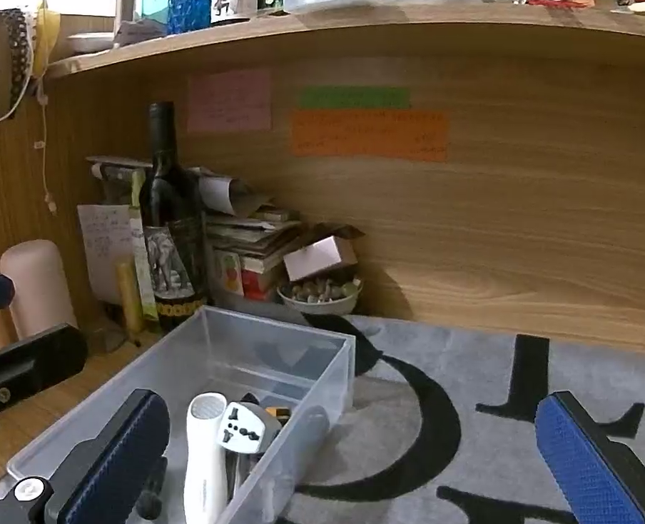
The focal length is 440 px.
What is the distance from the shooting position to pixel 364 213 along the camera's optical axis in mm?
577

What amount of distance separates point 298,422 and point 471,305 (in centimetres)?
34.6

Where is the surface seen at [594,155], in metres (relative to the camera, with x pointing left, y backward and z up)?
(-0.315, -0.432, 0.127)

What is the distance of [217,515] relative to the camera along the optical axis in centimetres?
26.1

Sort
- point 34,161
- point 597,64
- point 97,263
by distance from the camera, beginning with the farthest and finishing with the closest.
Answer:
1. point 97,263
2. point 34,161
3. point 597,64

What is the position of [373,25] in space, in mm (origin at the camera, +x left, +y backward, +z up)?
(-35, -292, 176)

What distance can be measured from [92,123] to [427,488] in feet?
1.996

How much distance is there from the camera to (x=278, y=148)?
596mm

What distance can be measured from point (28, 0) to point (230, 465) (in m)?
0.561

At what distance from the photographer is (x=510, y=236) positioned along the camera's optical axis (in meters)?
0.508

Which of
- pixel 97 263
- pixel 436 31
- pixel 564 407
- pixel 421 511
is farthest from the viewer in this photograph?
pixel 97 263

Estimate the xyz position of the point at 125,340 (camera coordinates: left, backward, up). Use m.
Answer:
(0.266, -0.544, -0.104)

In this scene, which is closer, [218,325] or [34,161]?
[218,325]

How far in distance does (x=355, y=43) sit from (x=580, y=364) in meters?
0.412

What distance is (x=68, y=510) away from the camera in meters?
0.062

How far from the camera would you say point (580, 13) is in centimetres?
22.5

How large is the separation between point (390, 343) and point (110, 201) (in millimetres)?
438

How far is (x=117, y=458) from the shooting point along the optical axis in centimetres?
8.1

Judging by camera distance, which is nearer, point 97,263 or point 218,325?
point 218,325

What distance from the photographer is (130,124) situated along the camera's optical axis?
0.623m

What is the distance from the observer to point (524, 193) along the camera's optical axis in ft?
1.590

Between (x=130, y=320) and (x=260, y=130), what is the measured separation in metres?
0.319

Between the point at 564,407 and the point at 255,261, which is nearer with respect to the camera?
the point at 564,407
